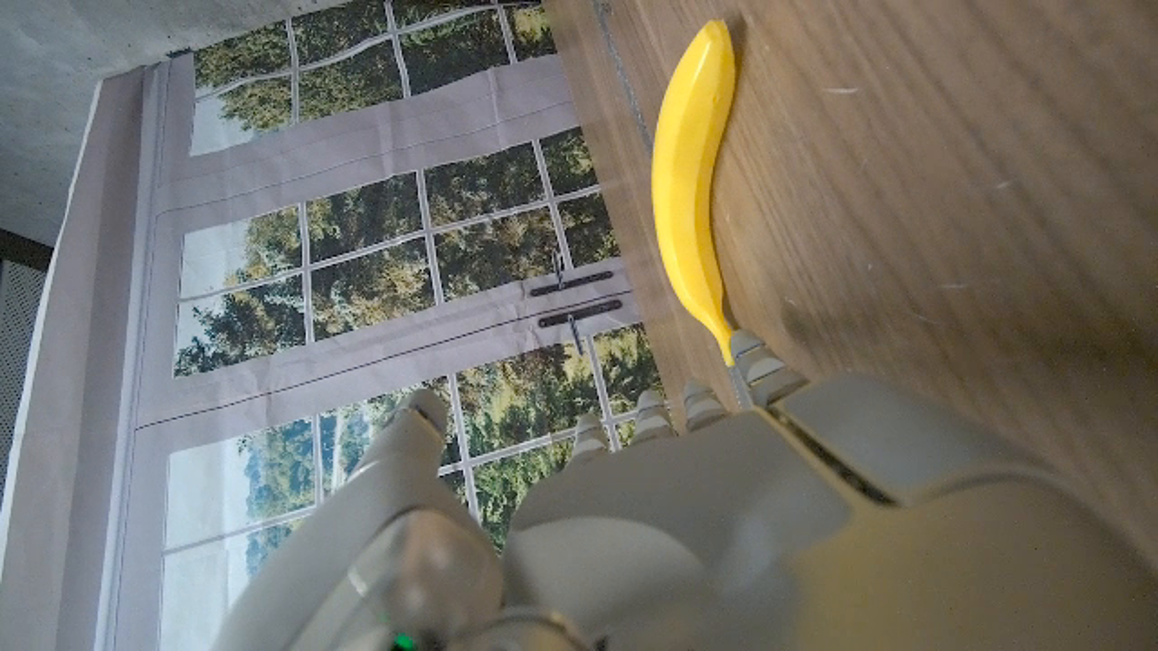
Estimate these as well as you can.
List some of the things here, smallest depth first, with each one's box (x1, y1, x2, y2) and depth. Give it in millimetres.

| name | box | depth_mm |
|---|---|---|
| yellow banana | [651, 20, 736, 367] | 189 |
| window print backdrop | [161, 326, 660, 649] | 531 |
| window print backdrop | [190, 0, 555, 156] | 747 |

